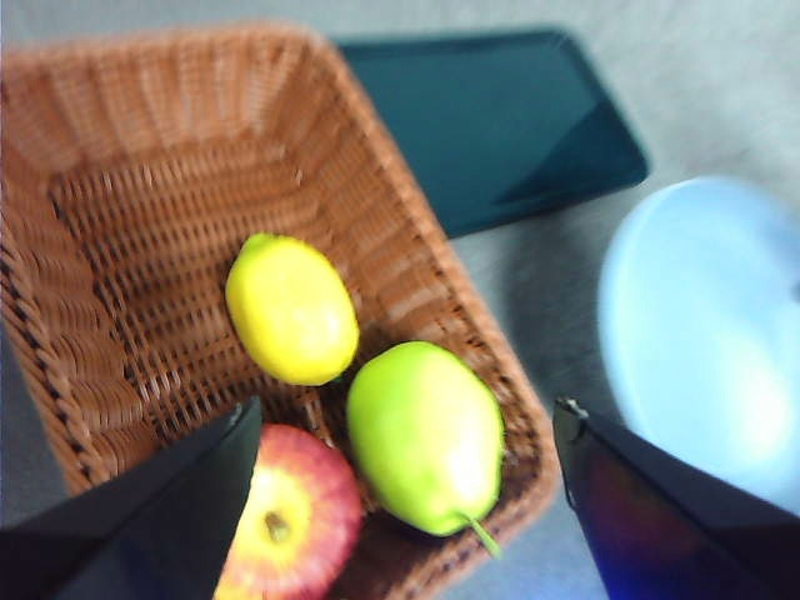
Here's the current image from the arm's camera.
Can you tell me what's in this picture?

A brown woven basket holding a lemon, a green fruit and a red and yellow apple sits on a grey surface beside a dark rectangular object and a pale blue round item, with dark gripper fingers in front.

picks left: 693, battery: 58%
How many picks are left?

There are 693 picks left.

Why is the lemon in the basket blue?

It isn't blue; it's yellow.

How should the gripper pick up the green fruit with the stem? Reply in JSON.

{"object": "green fruit", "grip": "around the sides of its body", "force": "gentle but firm", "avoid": "pulling on the stem or bumping the basket rim"}

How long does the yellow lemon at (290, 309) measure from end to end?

0.078 m

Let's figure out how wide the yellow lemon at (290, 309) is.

0.055 m

